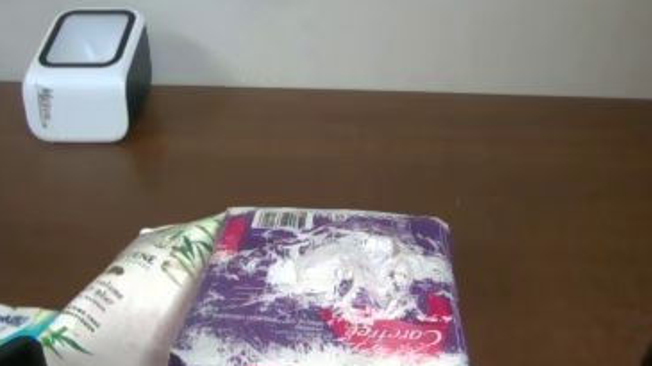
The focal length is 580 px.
Say how far the purple pack at (x=324, y=322) is from the surface at (x=263, y=31).

41.3 centimeters.

what's the real distance the surface at (x=284, y=63) to the surface at (x=47, y=108)

23.8 centimeters.

Camera-to-surface at (x=56, y=265) range?

38.2 centimeters.

how much farther is the surface at (x=117, y=120) compared to the purple pack at (x=324, y=322)

25.2 centimeters.

what depth is the surface at (x=16, y=61) at

63.7 centimeters.

